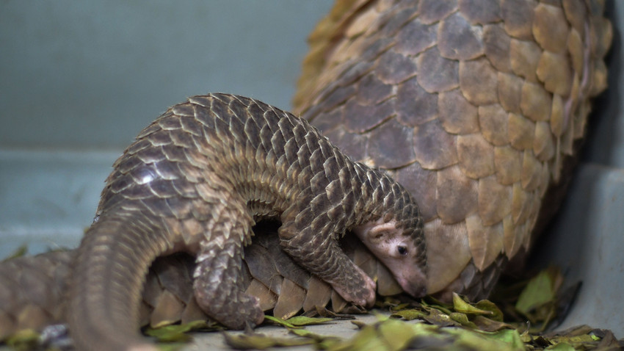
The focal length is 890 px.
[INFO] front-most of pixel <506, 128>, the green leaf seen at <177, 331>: the green leaf seen at <177, 331>
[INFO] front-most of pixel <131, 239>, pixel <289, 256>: pixel <131, 239>
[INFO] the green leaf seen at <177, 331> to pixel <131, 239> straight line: 6 centimeters
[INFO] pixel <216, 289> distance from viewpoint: 48 centimeters
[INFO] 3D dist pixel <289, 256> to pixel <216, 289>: 7 centimeters
